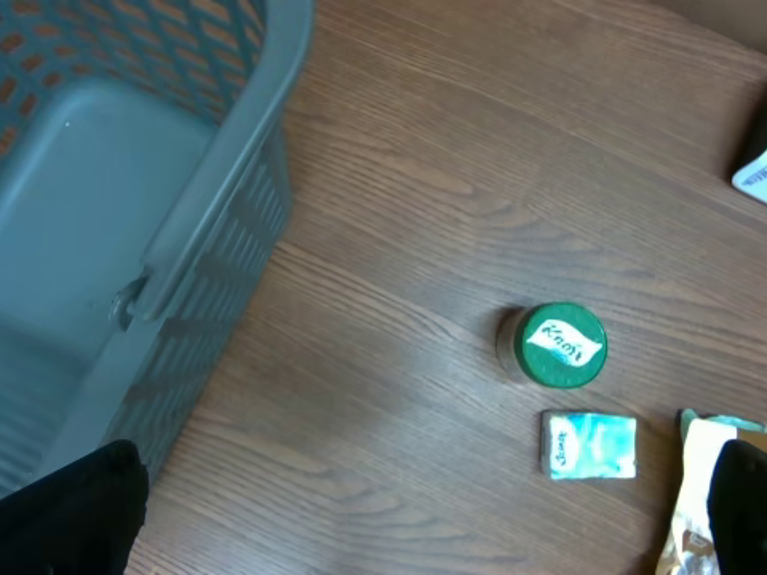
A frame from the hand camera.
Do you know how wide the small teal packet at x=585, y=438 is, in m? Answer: The small teal packet at x=585, y=438: about 0.052 metres.
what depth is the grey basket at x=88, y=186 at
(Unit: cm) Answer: 44.5 centimetres, roughly.
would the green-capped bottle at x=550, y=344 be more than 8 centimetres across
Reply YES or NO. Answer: NO
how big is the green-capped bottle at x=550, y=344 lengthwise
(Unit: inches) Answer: I'd guess 3.5 inches.
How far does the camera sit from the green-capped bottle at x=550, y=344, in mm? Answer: The depth is 387 millimetres.
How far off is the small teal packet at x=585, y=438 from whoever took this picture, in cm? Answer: 43.6 centimetres from the camera.
